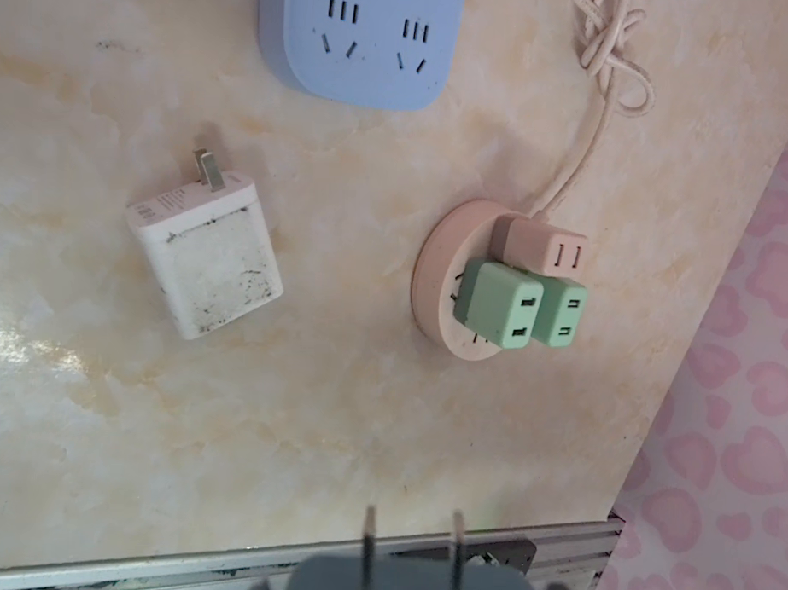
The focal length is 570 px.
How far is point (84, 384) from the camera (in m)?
0.27
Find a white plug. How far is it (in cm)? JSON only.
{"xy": [199, 226], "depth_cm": 24.8}
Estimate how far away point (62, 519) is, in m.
0.29
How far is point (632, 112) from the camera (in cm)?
41.6
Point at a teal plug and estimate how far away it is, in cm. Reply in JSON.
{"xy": [495, 308], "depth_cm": 34.0}
